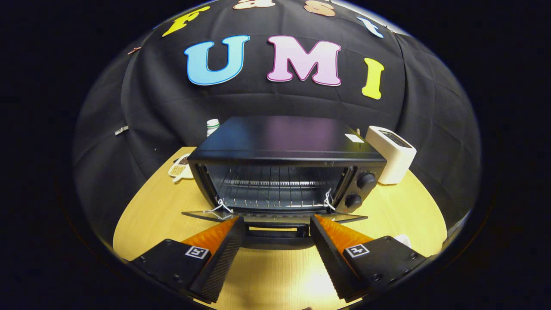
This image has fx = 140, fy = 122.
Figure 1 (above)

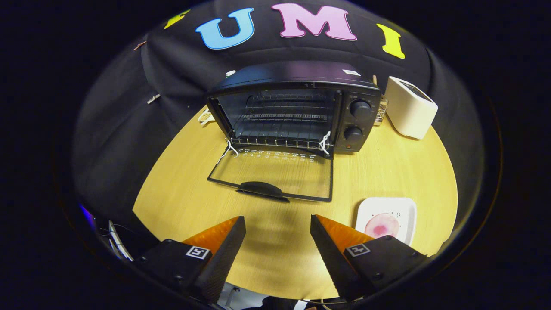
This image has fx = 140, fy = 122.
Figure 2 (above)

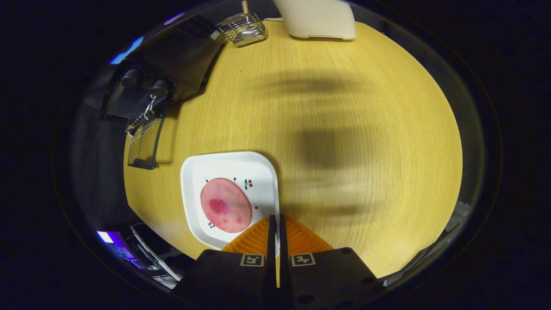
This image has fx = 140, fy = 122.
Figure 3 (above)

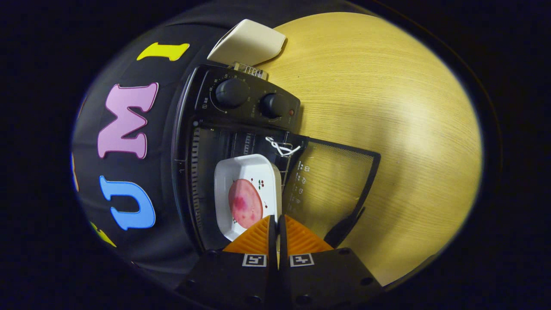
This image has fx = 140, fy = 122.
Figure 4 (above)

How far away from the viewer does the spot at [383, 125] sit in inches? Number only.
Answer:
5.9
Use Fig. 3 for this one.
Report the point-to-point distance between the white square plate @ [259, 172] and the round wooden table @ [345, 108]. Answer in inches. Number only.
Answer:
4.7
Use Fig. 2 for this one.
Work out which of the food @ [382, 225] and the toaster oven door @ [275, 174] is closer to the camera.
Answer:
food
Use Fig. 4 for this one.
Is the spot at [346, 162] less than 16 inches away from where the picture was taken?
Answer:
Yes.
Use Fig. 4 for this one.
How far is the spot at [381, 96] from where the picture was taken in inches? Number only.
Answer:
5.5
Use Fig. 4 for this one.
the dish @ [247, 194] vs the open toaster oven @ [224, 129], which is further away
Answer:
dish
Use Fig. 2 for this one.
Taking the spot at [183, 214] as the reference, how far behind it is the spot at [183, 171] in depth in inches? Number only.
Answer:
4.4
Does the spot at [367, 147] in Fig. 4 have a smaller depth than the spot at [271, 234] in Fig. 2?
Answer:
Yes.
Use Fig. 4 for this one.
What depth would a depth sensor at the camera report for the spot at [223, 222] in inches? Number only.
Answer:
8.8
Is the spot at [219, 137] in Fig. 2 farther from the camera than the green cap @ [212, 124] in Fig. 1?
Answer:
Yes.
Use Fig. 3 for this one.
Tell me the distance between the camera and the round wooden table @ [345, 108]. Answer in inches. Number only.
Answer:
4.9
